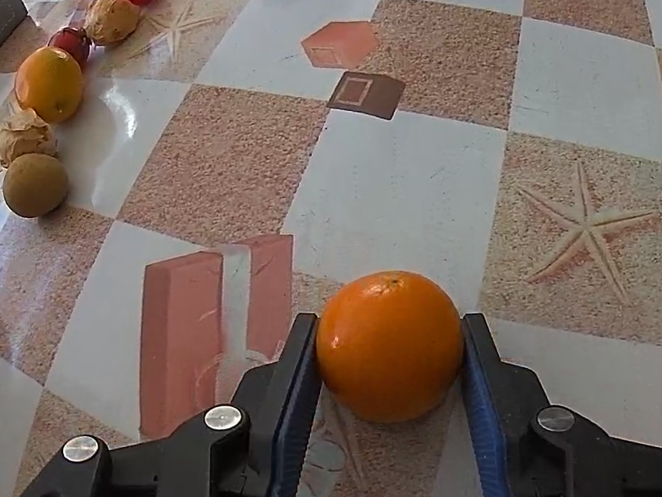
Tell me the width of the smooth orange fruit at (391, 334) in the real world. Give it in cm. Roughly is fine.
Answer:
3 cm
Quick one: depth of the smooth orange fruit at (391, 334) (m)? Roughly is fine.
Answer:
0.10 m
